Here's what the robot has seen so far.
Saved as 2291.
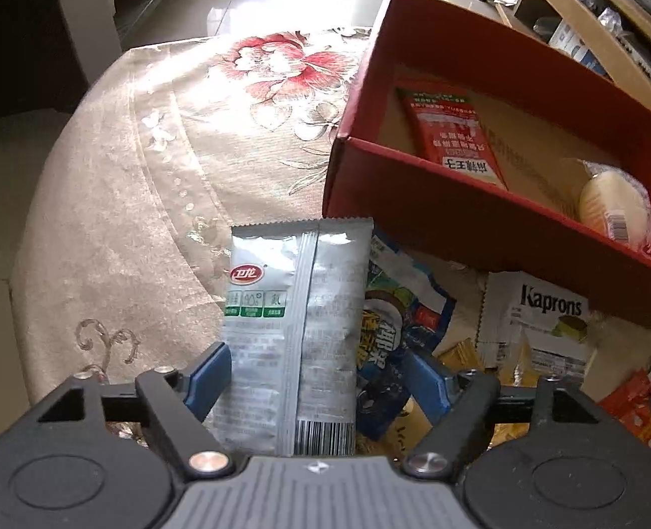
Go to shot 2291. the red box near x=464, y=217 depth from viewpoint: 16.3 cm
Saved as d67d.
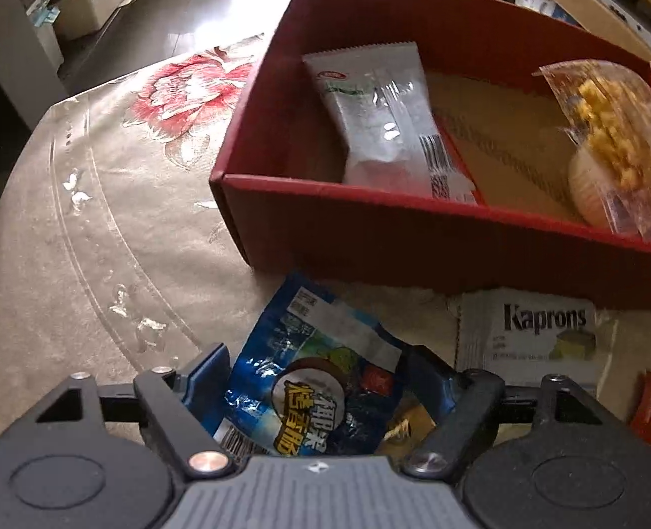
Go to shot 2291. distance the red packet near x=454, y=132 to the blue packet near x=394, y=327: 14.2 cm
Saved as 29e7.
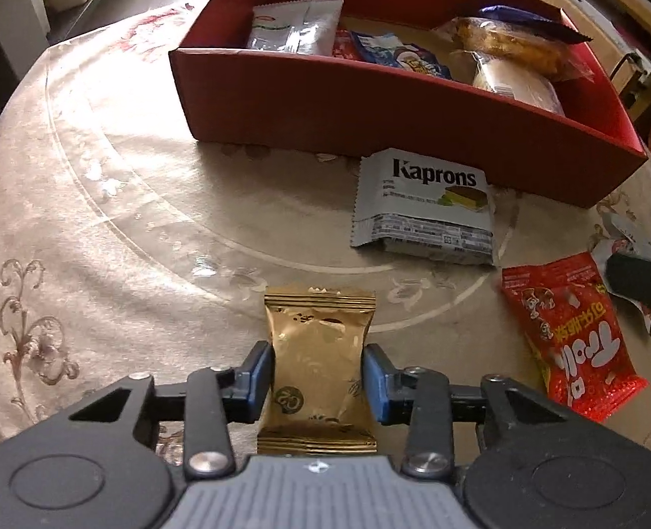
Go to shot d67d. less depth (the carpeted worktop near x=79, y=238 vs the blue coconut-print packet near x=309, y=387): the blue coconut-print packet
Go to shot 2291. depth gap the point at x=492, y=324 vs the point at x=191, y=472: 12.8 cm
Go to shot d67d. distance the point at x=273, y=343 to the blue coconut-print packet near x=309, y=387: 2.1 cm
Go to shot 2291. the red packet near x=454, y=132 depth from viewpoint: 22.8 cm
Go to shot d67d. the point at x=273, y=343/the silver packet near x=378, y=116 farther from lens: the silver packet near x=378, y=116
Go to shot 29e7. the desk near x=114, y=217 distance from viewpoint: 18.1 cm
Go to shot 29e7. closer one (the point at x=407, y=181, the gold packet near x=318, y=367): the gold packet near x=318, y=367
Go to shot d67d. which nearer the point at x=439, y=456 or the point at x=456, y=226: the point at x=439, y=456
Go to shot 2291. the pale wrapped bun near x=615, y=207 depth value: 18.9 cm
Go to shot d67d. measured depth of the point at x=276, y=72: 15.4 cm
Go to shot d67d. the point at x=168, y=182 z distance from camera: 19.1 cm
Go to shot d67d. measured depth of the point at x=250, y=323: 16.0 cm
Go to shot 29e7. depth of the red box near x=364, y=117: 17.6 cm
